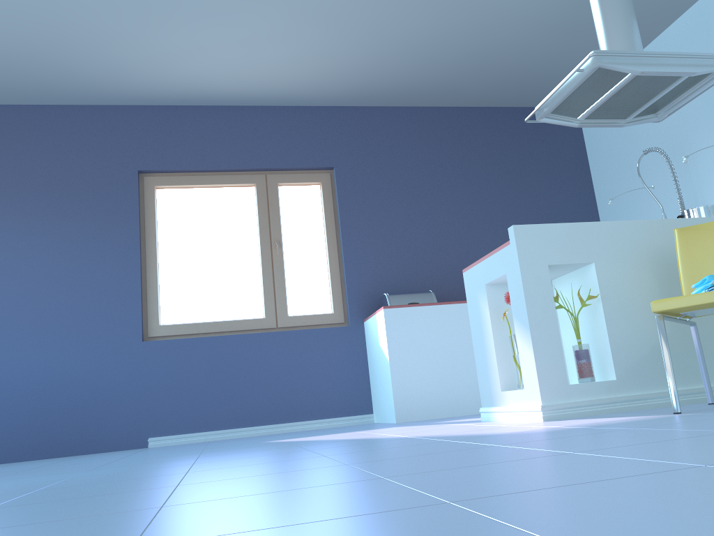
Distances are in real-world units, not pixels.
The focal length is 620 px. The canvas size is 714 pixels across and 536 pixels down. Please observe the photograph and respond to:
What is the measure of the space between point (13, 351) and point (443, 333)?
2.85m

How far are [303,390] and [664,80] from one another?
2955 millimetres

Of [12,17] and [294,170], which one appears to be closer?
[12,17]

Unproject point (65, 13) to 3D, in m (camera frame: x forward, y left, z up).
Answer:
(3.57, 1.68, 1.47)

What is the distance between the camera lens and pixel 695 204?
420 cm

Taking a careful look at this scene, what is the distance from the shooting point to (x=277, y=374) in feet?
14.5

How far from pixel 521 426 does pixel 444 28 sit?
112 inches

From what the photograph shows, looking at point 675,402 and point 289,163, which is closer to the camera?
point 675,402

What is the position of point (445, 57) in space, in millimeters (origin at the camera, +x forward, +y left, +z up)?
(4449, -635, 1513)

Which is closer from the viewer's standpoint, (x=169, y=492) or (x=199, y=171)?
(x=169, y=492)

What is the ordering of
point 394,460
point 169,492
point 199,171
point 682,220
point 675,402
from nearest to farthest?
1. point 169,492
2. point 394,460
3. point 675,402
4. point 682,220
5. point 199,171

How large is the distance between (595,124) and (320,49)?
6.11ft

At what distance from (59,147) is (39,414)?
1881 mm

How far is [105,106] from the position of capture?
15.1 feet

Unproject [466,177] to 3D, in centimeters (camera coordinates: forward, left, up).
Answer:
(509, -90, 74)

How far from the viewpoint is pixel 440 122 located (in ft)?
16.9

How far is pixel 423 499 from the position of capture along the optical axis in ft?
2.77

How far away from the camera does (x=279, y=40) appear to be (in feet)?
13.2

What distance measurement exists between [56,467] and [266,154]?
277cm

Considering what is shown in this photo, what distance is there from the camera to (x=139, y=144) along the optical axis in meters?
4.60

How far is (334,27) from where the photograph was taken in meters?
3.96

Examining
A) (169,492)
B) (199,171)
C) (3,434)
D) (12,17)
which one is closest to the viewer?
(169,492)

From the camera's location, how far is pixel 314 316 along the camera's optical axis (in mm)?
4604
